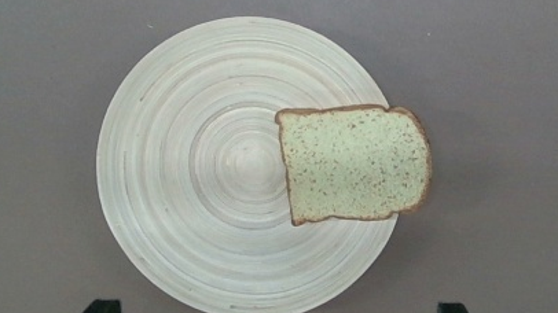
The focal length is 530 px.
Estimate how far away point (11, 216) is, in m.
0.560
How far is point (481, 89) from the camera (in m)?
0.540
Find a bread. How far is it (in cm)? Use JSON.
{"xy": [355, 164], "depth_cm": 50.3}
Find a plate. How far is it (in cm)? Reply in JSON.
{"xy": [234, 166], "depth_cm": 54.7}
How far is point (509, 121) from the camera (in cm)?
54.2
